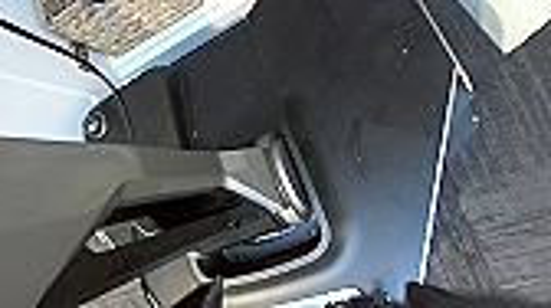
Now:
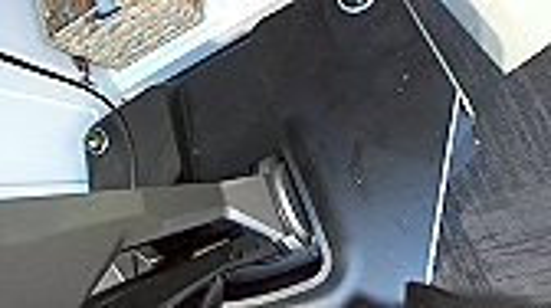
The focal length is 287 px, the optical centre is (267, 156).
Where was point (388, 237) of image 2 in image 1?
[386, 212]
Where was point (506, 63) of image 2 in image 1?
[506, 44]
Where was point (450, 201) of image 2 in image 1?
[448, 183]
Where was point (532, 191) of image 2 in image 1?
[532, 173]
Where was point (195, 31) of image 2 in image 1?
[195, 14]
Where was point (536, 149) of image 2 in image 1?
[536, 132]
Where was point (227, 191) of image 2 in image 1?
[226, 161]
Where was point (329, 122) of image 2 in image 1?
[328, 100]
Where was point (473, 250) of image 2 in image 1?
[471, 231]
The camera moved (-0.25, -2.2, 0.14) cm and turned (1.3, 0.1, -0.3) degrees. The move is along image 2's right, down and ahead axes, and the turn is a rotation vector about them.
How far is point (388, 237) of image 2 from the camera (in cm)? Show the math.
Same point in image 1: (386, 212)
Lens distortion: small
With the camera's turn undone = (386, 212) rotated by (-1.3, -0.1, 0.3) degrees = (386, 219)
Shift in y = 219 - 237 = -18 px
Pixels from centre = 219 - 156 = 63 px
Depth = (focal length * move down - pixels from centre * move ahead) / shift = (287 * (-2.2) - 63 * 0.14) / (-18) = (-631.4 - 8.82) / (-18) = -640.22 / (-18) = 35.6 cm
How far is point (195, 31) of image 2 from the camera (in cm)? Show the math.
Same point in image 1: (195, 14)
Lens distortion: small
With the camera's turn undone = (195, 14) rotated by (-1.3, -0.1, 0.3) degrees = (196, 22)
Shift in y = 22 - 31 = -9 px, too small to triangulate
Depth ≈ 74.4 cm
